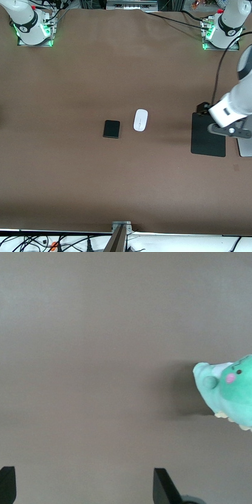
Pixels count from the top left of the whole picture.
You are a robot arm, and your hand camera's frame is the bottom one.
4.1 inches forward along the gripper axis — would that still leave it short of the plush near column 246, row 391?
Yes.
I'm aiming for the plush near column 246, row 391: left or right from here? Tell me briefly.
In this image, the plush near column 246, row 391 sits on the gripper's right.
